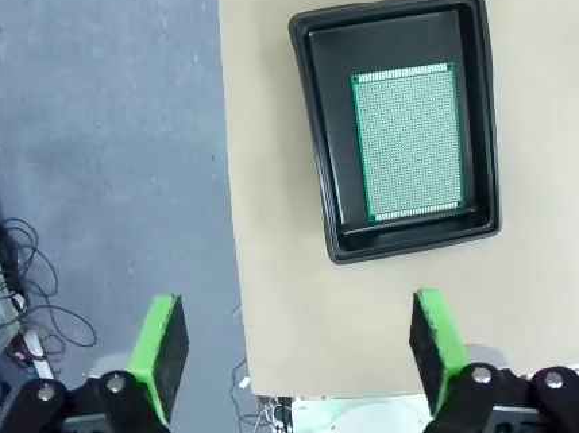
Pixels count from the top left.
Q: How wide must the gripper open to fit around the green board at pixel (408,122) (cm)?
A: The true width of the green board at pixel (408,122) is 8.0 centimeters.
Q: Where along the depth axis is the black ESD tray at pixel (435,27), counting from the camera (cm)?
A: Along the camera's viewing axis, the black ESD tray at pixel (435,27) is 34.3 centimeters out.
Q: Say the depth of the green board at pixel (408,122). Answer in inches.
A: Looking through the camera, the green board at pixel (408,122) is about 14.4 inches away.
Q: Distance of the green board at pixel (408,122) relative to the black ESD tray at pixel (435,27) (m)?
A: The real-world distance between the black ESD tray at pixel (435,27) and the green board at pixel (408,122) is approximately 0.075 meters.
